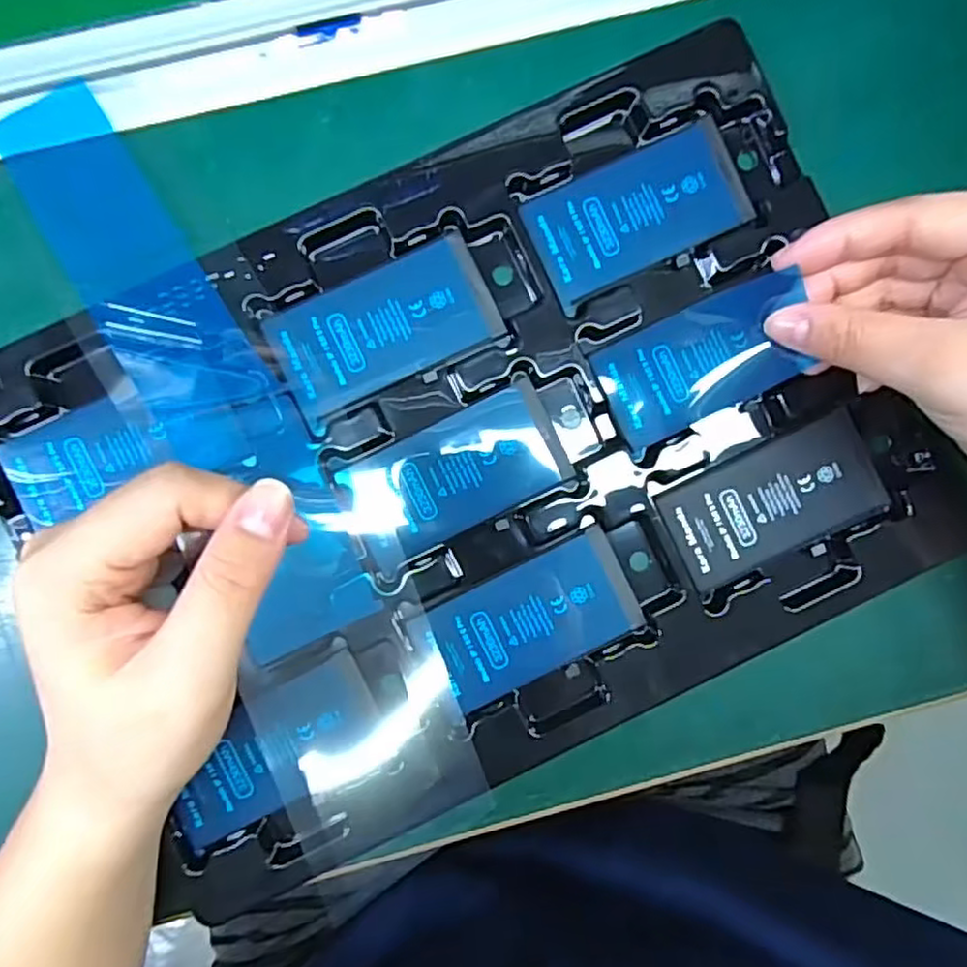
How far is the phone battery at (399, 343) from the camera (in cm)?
26.2
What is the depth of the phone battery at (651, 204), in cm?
26.5
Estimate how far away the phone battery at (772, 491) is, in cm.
26.9
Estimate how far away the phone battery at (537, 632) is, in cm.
26.5
